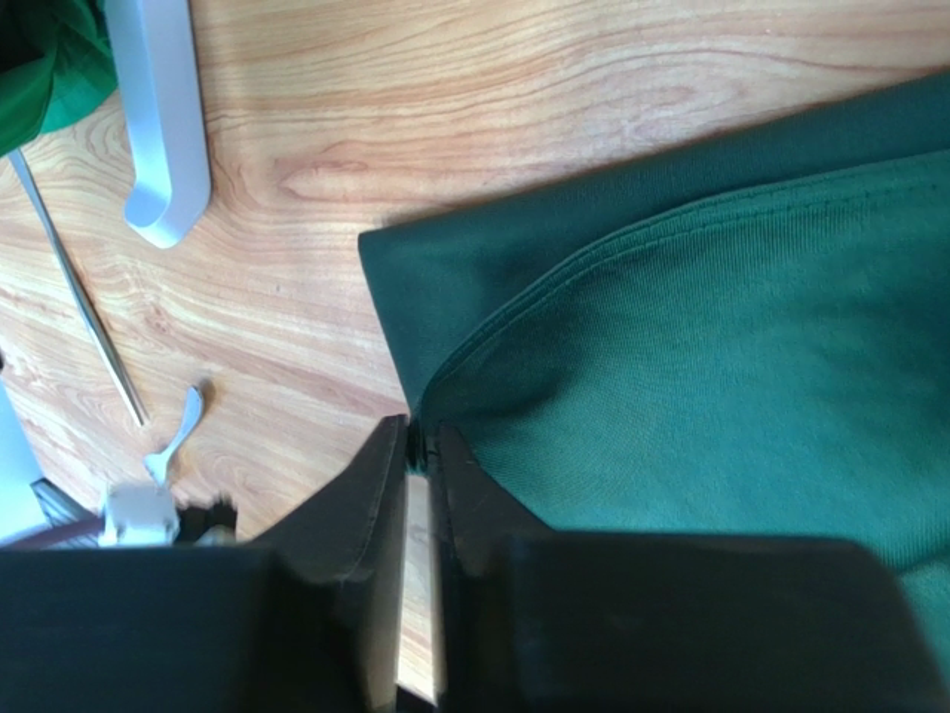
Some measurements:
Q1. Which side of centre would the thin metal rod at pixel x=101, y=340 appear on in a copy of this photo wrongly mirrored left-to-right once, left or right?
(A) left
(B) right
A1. (B)

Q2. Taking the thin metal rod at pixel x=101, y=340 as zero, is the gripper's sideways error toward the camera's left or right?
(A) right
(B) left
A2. (A)

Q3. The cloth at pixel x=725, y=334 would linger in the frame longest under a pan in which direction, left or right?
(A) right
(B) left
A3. (A)

